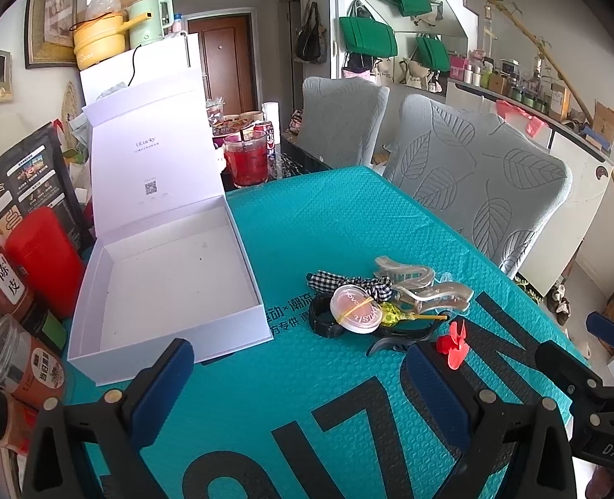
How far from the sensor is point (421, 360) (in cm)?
9.0

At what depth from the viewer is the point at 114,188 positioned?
1.047ft

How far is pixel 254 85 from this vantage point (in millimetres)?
3308

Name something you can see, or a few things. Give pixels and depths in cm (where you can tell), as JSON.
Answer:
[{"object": "red container", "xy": [44, 255]}, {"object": "checkered fabric tie", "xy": [328, 278]}, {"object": "round clear case", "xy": [355, 310]}, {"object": "red drink jug", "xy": [250, 160], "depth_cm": 47.2}, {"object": "empty white box", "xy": [164, 276], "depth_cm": 31.8}, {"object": "red propeller", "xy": [452, 349], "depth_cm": 21.1}]

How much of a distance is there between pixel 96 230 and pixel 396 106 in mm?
2383

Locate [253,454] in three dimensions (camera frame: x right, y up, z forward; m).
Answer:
(-0.044, -0.172, 0.163)

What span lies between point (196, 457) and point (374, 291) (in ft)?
0.798

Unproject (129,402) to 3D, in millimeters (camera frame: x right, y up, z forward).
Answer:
(-55, -47, 55)

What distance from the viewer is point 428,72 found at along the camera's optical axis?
71.42 inches

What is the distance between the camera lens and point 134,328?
25.1 cm

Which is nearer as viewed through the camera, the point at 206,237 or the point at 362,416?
the point at 362,416

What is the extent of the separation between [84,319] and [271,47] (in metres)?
3.572

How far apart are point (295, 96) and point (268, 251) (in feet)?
10.120

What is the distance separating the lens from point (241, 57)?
2.985m

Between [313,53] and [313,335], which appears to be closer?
[313,335]

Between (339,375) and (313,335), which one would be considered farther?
(313,335)

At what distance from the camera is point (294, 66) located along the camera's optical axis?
8.454 ft

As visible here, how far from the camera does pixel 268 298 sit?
11.65 inches
